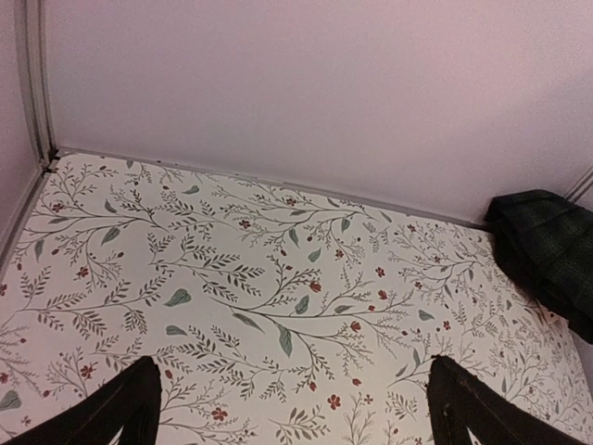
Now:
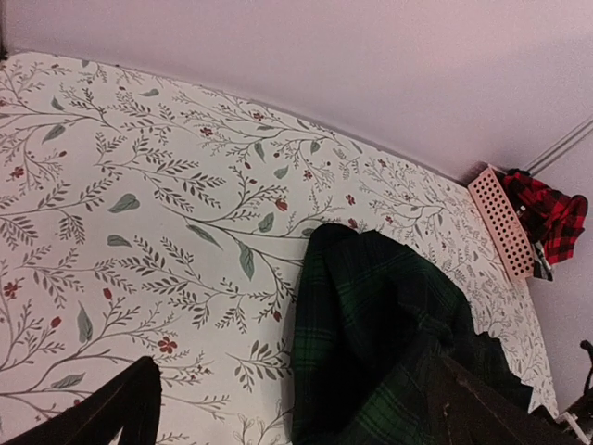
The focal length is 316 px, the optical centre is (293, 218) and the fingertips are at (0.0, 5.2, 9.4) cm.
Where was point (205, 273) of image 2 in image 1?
[249, 354]
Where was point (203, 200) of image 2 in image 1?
[245, 290]
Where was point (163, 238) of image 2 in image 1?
[213, 326]
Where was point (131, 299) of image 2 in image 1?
[188, 378]
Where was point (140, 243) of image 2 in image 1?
[194, 331]
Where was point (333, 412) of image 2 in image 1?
out of view
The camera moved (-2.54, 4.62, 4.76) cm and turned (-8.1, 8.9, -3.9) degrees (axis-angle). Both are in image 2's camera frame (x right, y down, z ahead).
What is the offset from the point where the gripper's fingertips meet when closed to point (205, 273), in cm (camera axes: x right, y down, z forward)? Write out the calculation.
Same point in image 1: (249, 354)
Lens distortion: too large to triangulate
Estimated depth ~ 27.5 cm
Right of the camera ~ -8.0 cm
Down from the camera ~ 5.0 cm
From the fingertips = (right, down, depth) - fingertips = (-8.0, 5.0, 27.5) - (0.0, 5.2, 9.4) = (-8.0, -0.2, 18.1) cm
If I closed now, would that point be between the fingertips? no
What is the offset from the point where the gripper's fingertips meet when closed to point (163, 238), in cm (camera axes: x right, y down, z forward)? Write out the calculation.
Same point in image 1: (213, 326)
Lens distortion: too large to triangulate
Estimated depth ~ 27.0 cm
Right of the camera ~ -11.8 cm
Down from the camera ~ 1.9 cm
From the fingertips = (right, down, depth) - fingertips = (-11.8, 1.9, 27.0) - (0.0, 5.2, 9.4) = (-11.8, -3.3, 17.6) cm
If I closed now, would that point be between the fingertips? no
